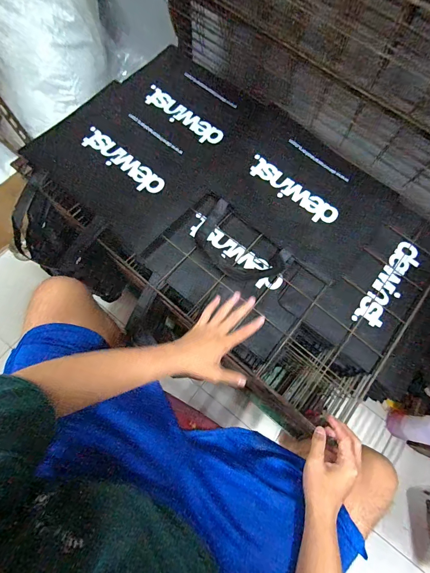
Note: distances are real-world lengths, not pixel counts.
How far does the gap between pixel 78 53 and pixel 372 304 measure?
123.4cm

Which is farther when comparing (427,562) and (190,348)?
(427,562)

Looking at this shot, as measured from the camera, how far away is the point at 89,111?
83.3cm

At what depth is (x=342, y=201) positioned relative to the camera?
0.798m

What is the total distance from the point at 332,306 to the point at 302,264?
125 mm

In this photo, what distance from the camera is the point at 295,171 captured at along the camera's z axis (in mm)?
835

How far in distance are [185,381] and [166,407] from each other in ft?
1.595

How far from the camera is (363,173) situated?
2.663 feet

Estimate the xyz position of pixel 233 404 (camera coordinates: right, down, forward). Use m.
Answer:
(0.064, 0.405, 1.023)

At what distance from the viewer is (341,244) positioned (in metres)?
0.783

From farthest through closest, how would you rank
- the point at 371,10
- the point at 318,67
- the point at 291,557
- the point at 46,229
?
the point at 46,229
the point at 318,67
the point at 371,10
the point at 291,557

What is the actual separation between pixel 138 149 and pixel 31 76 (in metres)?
0.585

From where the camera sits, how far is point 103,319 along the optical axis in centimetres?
66.9

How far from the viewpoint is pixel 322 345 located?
721 millimetres

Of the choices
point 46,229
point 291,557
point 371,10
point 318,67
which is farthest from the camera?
point 46,229

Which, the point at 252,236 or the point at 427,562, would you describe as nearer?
the point at 252,236

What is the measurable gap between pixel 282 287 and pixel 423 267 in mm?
384

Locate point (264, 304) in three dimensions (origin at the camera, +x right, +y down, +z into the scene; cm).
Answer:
(11.7, 4.2, 70.6)

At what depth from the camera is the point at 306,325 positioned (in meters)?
0.719

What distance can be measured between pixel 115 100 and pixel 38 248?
482 millimetres

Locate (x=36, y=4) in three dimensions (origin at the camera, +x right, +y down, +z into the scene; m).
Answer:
(-0.552, -0.872, 0.923)

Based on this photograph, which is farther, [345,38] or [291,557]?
[345,38]

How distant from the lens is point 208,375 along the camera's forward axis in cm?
49.4
